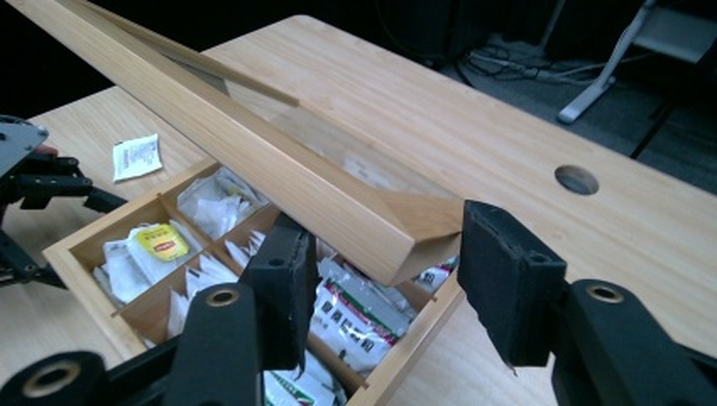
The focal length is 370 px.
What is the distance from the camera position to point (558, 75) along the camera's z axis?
1.909m

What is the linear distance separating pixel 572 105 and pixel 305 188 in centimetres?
190.2

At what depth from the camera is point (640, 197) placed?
411 millimetres

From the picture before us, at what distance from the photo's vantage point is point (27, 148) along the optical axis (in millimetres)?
271

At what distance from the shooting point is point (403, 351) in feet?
0.657

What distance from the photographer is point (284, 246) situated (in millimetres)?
80

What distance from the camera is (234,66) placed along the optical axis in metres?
0.549

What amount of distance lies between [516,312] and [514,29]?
7.967 feet

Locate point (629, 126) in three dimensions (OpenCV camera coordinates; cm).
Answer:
(122.7, -34.6, 164.5)

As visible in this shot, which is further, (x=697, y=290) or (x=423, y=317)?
(x=697, y=290)

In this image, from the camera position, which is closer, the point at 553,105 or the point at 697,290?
the point at 697,290

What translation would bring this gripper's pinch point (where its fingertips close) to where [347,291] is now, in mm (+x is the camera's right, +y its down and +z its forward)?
(-15, 50, 122)

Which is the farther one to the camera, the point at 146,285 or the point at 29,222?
the point at 29,222

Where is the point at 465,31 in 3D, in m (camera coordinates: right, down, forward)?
(0.524, -0.832, 1.776)

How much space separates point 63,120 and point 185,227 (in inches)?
12.30

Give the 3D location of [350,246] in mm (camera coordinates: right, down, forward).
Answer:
(-2, 10, 82)

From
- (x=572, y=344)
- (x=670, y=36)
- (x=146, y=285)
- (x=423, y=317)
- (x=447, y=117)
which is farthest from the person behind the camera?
(x=670, y=36)

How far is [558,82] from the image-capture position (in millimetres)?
1881

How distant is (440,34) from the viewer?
1.630 metres

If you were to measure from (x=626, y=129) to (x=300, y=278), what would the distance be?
1994 millimetres

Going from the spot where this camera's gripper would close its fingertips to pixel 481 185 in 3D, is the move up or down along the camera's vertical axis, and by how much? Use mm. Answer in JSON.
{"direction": "up", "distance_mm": 26}

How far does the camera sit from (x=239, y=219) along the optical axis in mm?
273

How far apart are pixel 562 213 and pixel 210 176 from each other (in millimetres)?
351

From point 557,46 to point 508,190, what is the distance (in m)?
2.002

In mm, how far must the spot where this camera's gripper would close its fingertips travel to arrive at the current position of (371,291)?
129

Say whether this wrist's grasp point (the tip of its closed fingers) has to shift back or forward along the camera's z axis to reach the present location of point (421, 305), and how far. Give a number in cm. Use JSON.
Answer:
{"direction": "forward", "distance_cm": 12.8}

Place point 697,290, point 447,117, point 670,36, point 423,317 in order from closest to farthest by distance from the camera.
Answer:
point 423,317 → point 697,290 → point 447,117 → point 670,36
